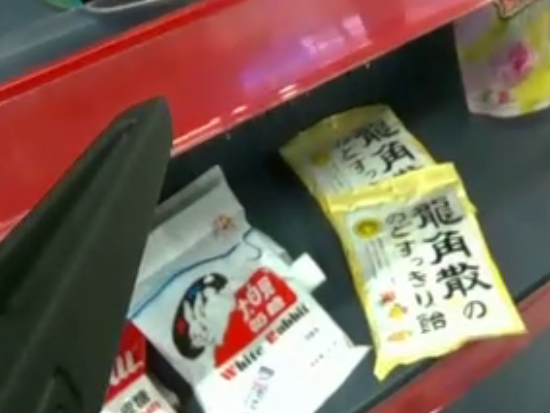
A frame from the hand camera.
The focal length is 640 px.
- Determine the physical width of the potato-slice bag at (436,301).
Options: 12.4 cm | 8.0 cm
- 12.4 cm
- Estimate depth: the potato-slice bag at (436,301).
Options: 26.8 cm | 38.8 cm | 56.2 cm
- 56.2 cm
